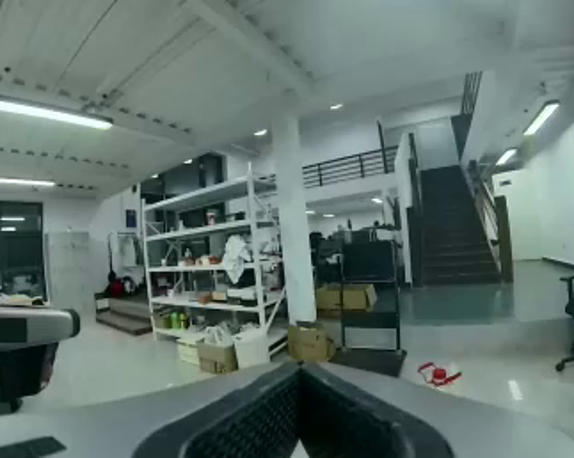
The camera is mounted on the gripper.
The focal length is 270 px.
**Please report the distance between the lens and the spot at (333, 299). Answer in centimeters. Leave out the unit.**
295.8

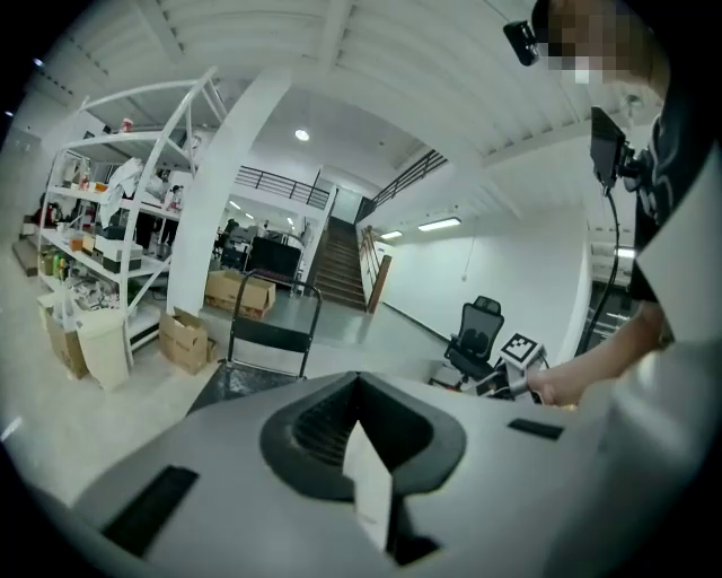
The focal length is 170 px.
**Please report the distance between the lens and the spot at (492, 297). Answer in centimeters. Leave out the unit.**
234.6

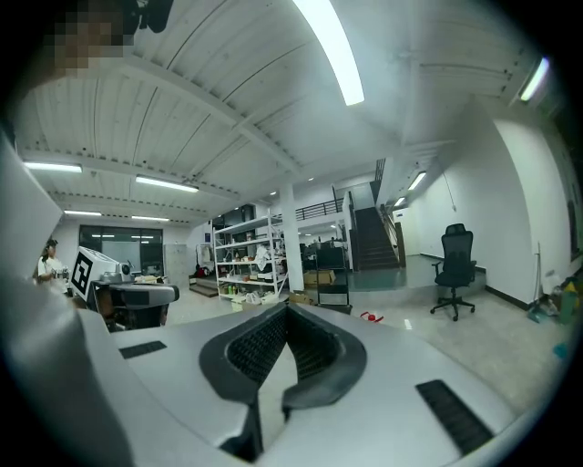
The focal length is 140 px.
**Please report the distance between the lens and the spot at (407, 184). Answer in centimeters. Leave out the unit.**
365.8

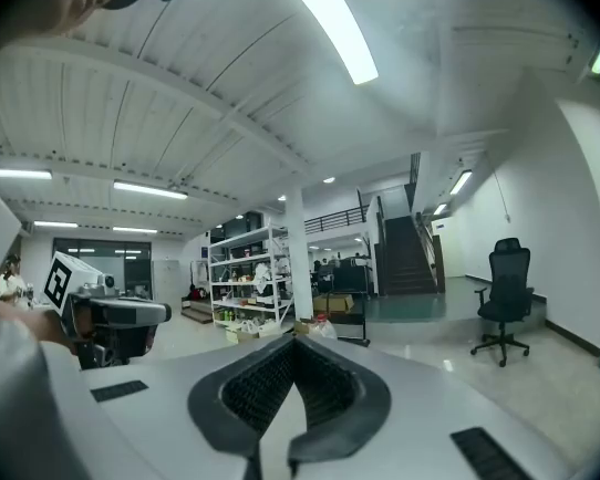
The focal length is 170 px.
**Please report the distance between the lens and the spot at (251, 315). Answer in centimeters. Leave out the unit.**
331.8

